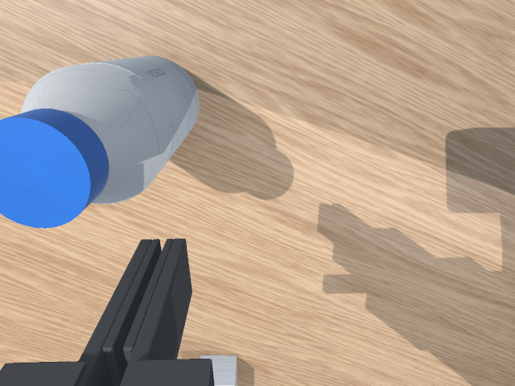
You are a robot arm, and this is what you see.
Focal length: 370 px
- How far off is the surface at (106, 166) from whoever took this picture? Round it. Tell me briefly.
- 4 inches from the camera.
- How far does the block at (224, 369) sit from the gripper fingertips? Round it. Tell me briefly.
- Looks like 8 inches.
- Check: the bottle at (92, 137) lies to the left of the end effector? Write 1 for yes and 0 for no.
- 1
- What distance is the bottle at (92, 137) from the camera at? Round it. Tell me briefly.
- Around 4 inches.
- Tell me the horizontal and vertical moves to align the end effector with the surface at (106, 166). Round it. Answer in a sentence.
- Correction is 1 inch left and 1 inch up.
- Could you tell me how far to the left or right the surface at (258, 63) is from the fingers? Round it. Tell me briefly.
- 1 inch right to line up with the surface at (258, 63).
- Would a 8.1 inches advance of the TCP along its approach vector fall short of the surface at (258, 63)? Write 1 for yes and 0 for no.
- 0
